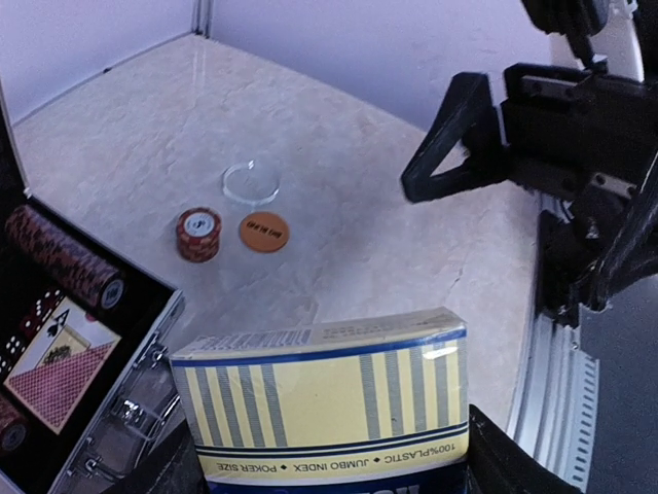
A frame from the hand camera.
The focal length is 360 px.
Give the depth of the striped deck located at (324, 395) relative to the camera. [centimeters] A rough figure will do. 7
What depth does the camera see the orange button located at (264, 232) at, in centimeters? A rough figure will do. 35
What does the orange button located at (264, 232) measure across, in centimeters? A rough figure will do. 5
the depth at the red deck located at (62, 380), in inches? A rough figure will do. 8
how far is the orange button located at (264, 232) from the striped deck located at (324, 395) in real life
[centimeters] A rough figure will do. 29
